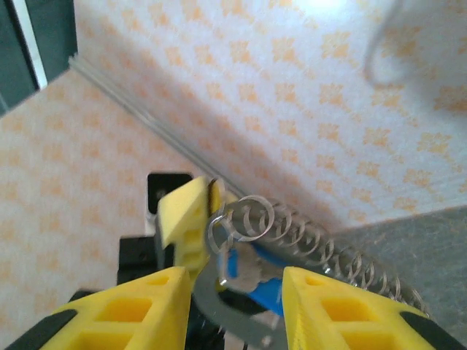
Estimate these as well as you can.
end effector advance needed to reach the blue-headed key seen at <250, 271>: 5.0 cm
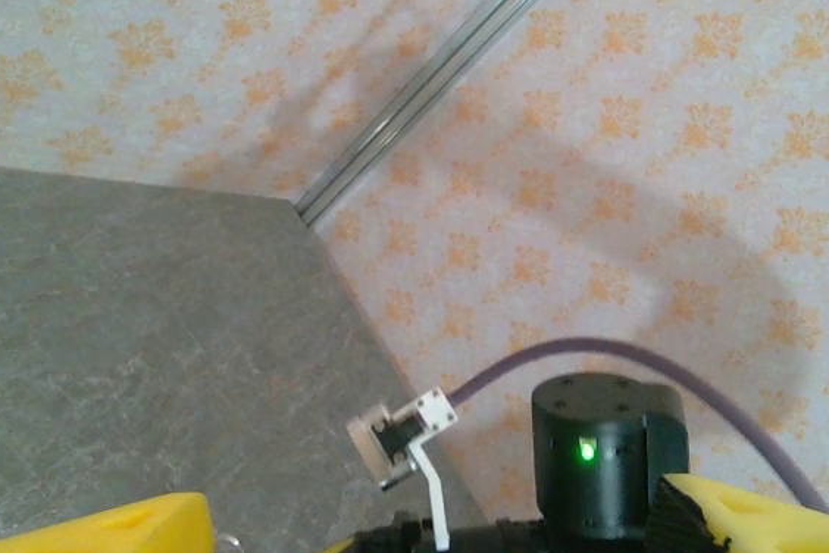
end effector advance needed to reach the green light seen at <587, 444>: 12.9 cm
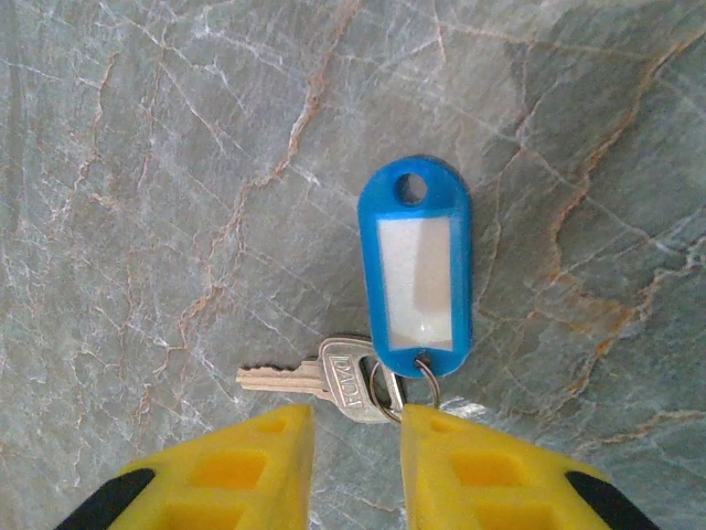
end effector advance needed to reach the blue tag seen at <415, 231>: 1.1 cm
